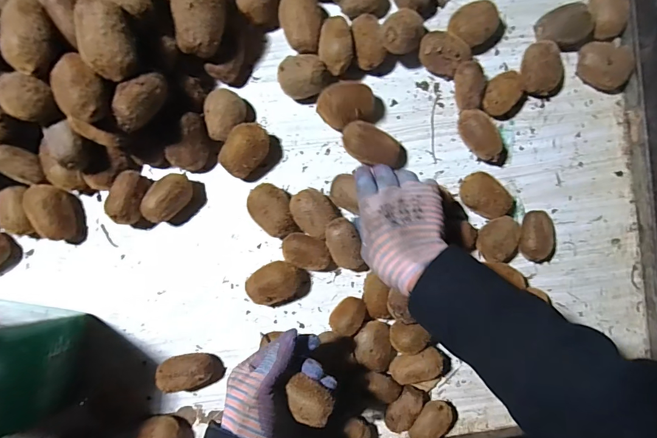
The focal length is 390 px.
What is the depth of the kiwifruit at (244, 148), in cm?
47.4
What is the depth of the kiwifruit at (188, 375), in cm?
49.1
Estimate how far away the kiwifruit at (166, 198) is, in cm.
47.4
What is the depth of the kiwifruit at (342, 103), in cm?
47.5
